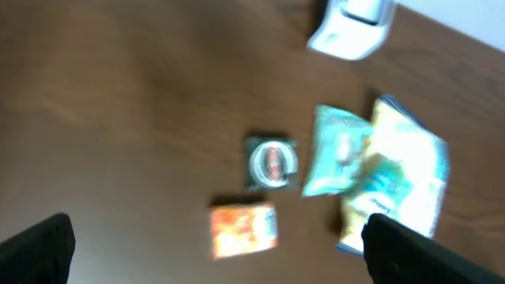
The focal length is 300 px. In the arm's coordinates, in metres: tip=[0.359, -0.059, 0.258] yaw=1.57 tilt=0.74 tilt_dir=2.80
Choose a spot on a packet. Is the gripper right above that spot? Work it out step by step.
Packet: at (341, 129)
Spot straight below the gripper: (145, 203)
Offset right in the image ≈ 0.242 m
Offset up in the image ≈ 0.097 m
Image right, in the arm's axes = (cos(yaw), sin(yaw)) = (cos(1.57), sin(1.57)) = (0.001, 1.000)
Image up, in the arm's axes = (-sin(yaw), cos(yaw)) = (-1.000, 0.001)
Move = offset right × image right + offset up × image up = 0.242 × (0.001, 1.000) + 0.097 × (-1.000, 0.001) = (-0.097, 0.242) m
New position = tip + move = (0.359, -0.059) + (-0.097, 0.242) = (0.262, 0.183) m
Length of the move = √((-0.097)² + 0.242²) = 0.261 m
Lined up (within 0.02 m)? 0.261 ≥ 0.02, so no
